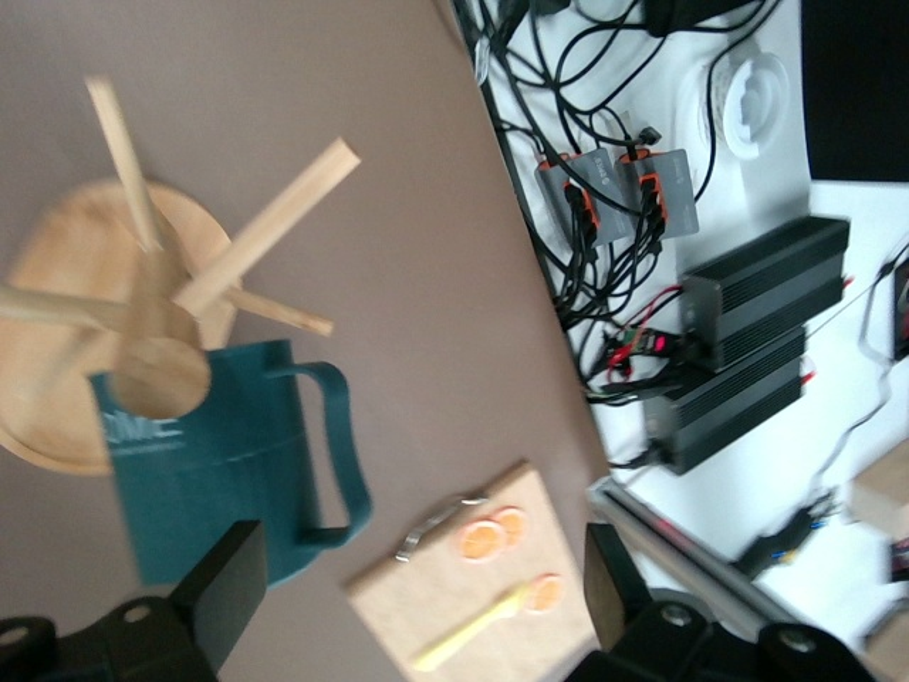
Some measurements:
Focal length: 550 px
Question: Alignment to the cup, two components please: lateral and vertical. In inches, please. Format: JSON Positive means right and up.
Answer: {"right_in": -3.1, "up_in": 0.6}

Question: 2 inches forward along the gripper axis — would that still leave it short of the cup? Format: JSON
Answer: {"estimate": false}

